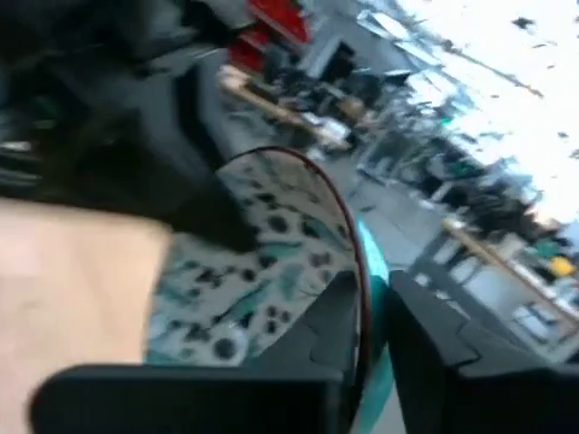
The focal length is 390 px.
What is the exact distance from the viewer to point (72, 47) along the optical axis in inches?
5.07

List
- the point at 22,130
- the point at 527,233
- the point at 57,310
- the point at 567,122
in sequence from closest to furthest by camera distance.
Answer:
the point at 22,130 → the point at 57,310 → the point at 527,233 → the point at 567,122

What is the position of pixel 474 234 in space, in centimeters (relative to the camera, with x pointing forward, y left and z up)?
(238.0, -118.4, -11.2)

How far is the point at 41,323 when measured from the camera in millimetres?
313

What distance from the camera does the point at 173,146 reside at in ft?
0.497

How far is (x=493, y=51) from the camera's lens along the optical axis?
3.373 meters

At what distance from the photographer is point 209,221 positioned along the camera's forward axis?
0.530 ft

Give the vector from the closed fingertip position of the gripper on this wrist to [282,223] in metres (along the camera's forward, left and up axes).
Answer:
(0.043, 0.024, 0.017)

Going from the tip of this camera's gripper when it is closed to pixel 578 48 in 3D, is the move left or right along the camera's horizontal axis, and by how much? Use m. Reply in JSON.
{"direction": "right", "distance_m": 2.303}

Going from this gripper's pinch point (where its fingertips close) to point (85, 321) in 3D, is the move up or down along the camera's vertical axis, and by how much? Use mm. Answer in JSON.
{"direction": "down", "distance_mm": 66}

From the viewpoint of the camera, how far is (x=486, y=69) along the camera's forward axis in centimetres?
338.5

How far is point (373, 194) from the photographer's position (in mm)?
3936

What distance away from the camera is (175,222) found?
0.538ft

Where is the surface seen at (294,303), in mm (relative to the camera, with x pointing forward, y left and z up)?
(152, -2, -34)

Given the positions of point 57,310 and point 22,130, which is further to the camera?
point 57,310

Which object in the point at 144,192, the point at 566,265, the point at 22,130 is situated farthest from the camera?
the point at 566,265

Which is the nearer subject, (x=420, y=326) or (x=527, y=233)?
(x=420, y=326)

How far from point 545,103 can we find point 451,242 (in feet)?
4.982

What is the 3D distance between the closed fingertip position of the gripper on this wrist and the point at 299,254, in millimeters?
46

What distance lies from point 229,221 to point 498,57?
3.974 metres

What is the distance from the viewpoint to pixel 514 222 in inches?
97.21

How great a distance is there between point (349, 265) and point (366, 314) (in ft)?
0.161

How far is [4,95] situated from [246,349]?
0.383ft

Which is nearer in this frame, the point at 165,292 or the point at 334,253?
the point at 334,253

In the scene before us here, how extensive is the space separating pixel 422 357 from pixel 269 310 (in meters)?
0.098

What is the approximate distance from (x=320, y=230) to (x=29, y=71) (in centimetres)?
10.1

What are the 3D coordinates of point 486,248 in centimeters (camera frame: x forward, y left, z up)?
(220.4, -117.2, -19.0)
